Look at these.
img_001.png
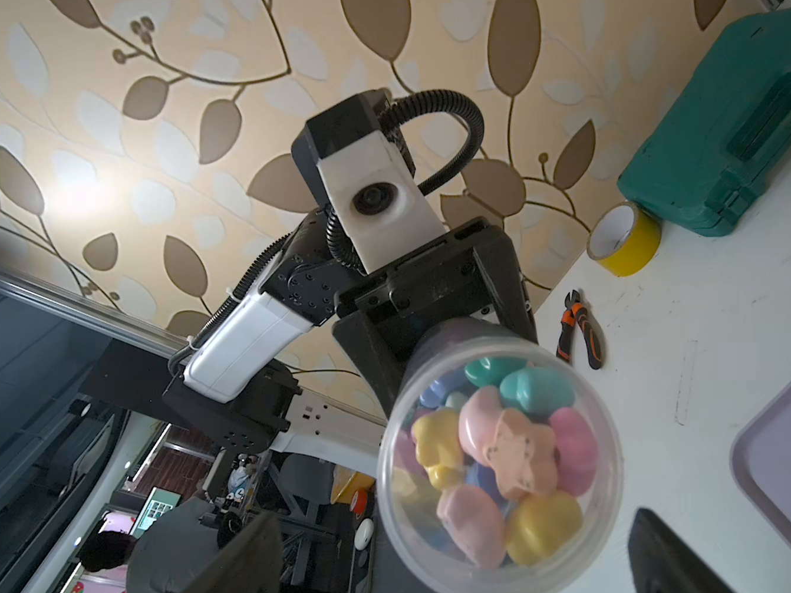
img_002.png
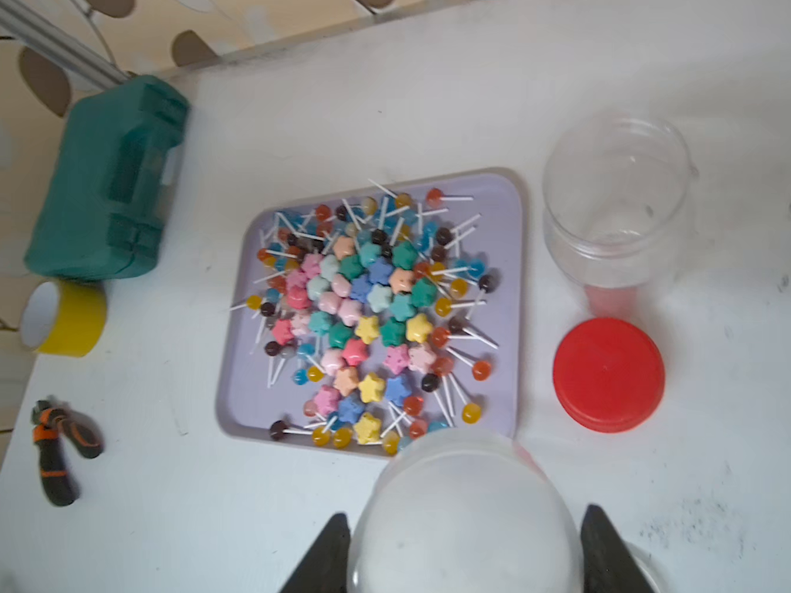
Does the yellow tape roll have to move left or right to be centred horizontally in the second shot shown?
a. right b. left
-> a. right
